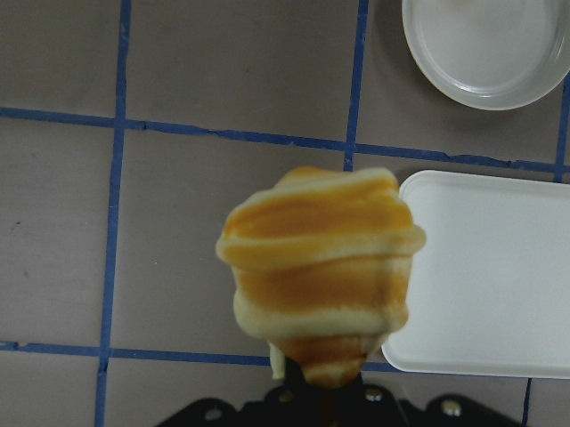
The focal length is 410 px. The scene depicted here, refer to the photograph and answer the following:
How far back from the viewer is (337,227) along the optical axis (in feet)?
0.458

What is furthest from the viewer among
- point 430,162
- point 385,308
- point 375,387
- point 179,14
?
point 430,162

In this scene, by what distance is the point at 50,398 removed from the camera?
43.4 cm

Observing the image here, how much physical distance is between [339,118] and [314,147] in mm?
40

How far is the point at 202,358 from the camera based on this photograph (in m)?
0.444

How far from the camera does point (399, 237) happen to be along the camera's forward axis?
140 millimetres

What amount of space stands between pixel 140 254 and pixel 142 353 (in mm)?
106

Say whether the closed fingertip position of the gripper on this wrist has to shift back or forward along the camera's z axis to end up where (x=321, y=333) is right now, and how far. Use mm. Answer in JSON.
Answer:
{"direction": "back", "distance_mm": 24}

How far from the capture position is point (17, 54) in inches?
15.93

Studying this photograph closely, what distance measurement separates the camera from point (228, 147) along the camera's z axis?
429mm

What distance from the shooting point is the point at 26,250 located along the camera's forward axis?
1.379 feet

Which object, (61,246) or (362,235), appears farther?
(61,246)

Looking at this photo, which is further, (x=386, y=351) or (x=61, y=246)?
(x=386, y=351)

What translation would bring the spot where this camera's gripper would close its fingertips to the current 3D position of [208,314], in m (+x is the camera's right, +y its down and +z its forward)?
(-0.098, 0.051, 0.281)

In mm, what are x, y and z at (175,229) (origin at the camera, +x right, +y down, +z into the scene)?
(-121, 20, 431)

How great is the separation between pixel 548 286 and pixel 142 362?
18.08 inches

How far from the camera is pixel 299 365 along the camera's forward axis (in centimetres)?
13.4

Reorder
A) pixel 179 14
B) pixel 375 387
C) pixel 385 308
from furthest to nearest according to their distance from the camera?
pixel 179 14 > pixel 385 308 > pixel 375 387

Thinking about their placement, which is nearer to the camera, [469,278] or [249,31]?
[249,31]

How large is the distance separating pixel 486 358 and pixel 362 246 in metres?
0.415

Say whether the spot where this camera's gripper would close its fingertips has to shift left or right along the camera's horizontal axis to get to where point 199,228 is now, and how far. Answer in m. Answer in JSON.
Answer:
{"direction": "left", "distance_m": 0.106}

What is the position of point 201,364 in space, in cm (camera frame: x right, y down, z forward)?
(-9.6, 16.6, 44.5)

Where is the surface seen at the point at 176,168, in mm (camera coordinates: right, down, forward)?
(-118, -44, 426)

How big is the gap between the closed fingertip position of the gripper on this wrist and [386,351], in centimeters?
32.3

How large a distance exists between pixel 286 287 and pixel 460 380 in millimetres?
421

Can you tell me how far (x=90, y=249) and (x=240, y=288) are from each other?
1.122 ft

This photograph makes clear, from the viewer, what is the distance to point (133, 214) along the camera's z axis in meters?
0.426
